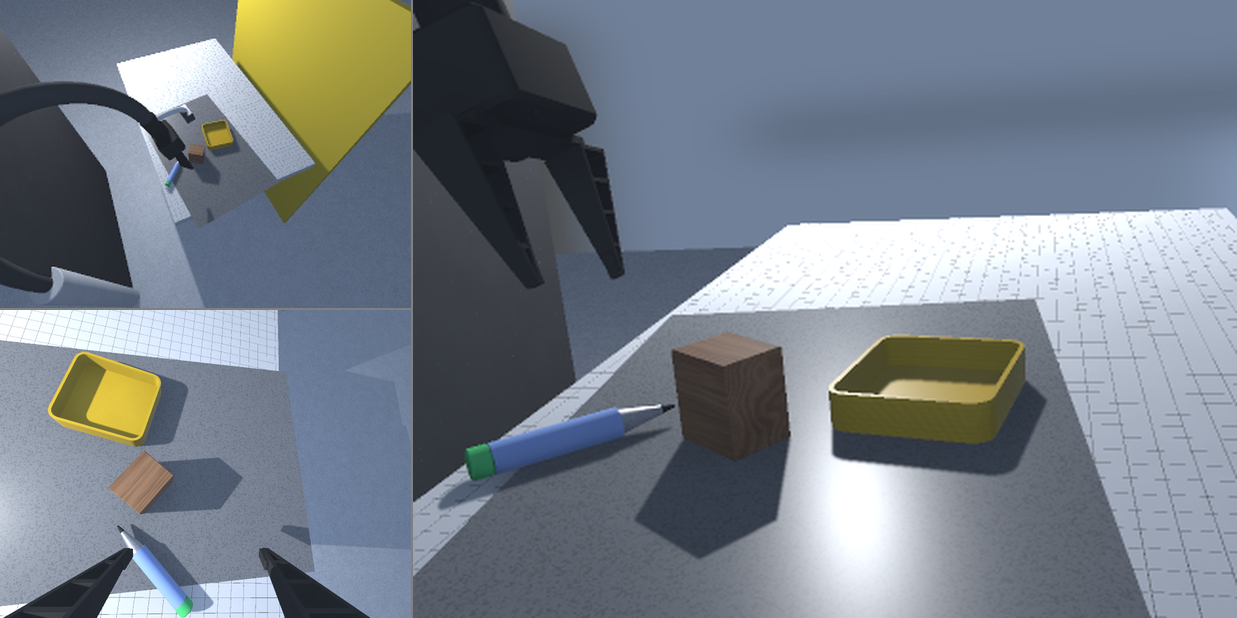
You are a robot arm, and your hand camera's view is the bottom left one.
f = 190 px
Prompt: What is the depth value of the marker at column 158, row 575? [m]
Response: 0.215 m

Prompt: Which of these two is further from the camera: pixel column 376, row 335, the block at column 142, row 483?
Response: pixel column 376, row 335

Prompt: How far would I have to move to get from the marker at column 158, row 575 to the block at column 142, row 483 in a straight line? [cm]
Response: 10.6 cm

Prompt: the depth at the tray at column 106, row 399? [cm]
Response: 26.5 cm

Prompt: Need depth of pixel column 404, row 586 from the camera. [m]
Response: 1.227 m

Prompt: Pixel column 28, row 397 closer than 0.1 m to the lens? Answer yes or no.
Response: no

